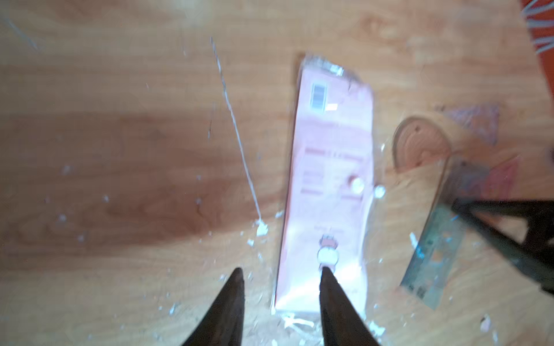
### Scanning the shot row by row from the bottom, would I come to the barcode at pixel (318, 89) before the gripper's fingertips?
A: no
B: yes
A

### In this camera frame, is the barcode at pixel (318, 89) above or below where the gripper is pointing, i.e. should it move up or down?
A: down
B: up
B

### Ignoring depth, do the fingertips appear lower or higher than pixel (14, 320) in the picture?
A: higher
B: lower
A

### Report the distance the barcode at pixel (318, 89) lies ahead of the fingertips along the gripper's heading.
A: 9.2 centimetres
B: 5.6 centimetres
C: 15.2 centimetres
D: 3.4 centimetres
C

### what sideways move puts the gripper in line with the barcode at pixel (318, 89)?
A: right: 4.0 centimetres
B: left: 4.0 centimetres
A

